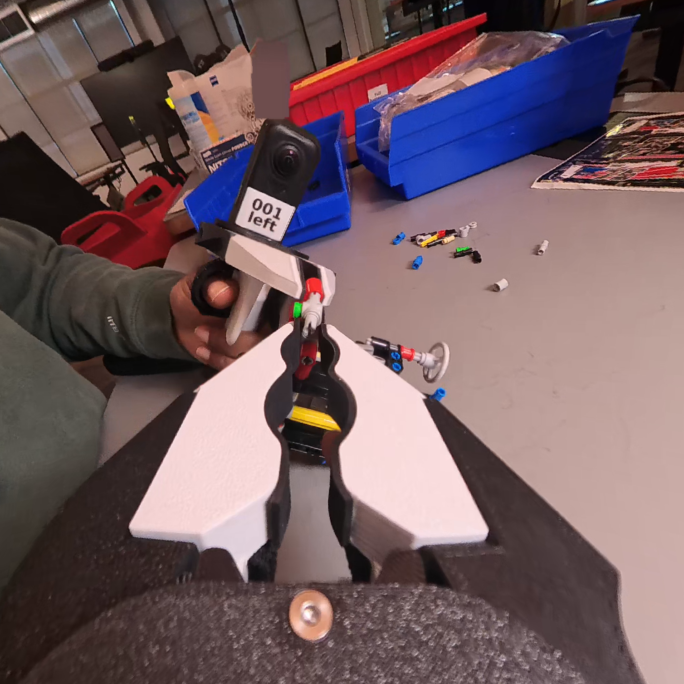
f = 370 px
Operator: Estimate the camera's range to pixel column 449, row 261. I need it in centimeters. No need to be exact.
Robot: Roughly 36cm.
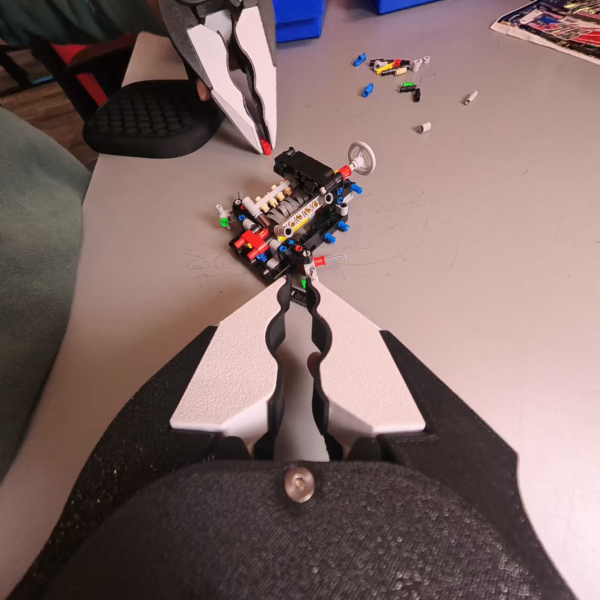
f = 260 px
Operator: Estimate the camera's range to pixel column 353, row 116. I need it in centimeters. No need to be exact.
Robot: Roughly 28cm.
